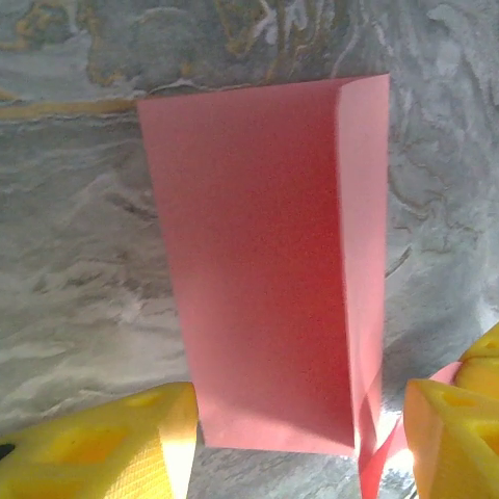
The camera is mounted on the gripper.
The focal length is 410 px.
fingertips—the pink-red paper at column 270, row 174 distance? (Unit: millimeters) 52 mm
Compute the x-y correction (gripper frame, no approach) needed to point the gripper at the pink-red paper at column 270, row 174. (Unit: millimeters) left 6 mm, then up 51 mm
